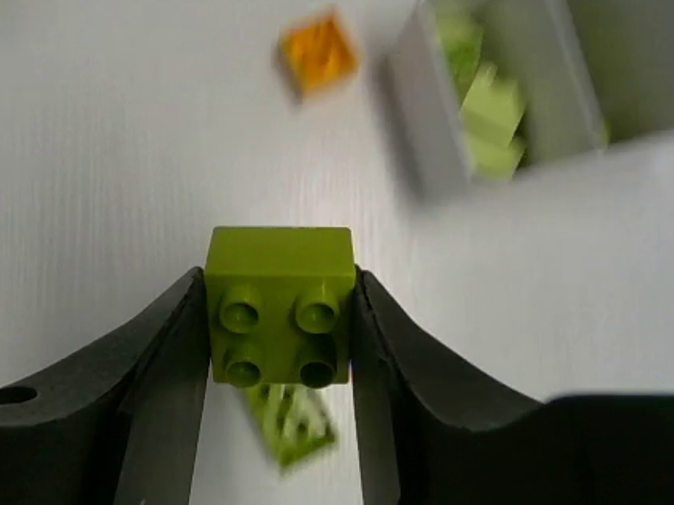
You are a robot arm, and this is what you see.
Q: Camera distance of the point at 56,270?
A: 300 mm.
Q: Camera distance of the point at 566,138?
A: 269 mm.
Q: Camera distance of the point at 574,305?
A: 342 mm.
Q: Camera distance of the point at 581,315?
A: 342 mm.
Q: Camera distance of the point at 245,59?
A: 324 mm.
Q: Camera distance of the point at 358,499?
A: 315 mm.
